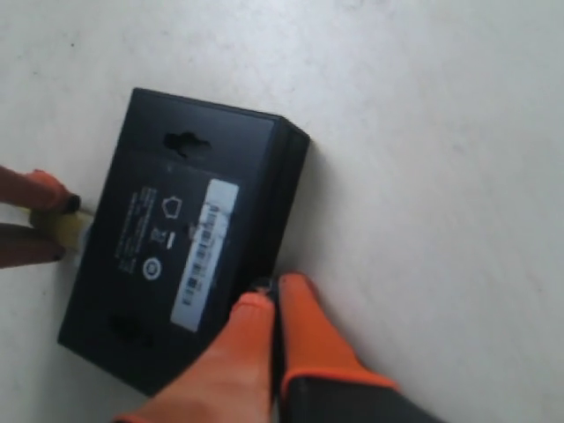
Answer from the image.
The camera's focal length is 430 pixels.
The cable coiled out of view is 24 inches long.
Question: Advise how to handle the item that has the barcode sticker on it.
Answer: Hold it firmly by its sides, and avoid pulling on or bending anything connected to its edge.

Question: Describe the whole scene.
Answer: A black, flat, box-shaped device lies with its labelled side up, showing a white barcode sticker, printed symbols and mounting holes. Orange gripper-like tips reach in from the bottom, and reddish-orange tips at the left are next to a small yellowish piece by the device's edge.

Question: Tell me the distance between the camera and the box near <185, 247>.
Answer: approximately 11.2 centimeters

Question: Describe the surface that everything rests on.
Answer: It is a plain, pale off-white surface with a few small dark specks.

Question: What depth does the camera see the spot at pixel <415, 341> at?
Answer: approximately 11.1 centimeters

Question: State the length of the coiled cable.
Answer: The coiled cable is 24 inches long.

Question: What's the depth to the spot at pixel <99, 46>?
Answer: approximately 16.9 centimeters

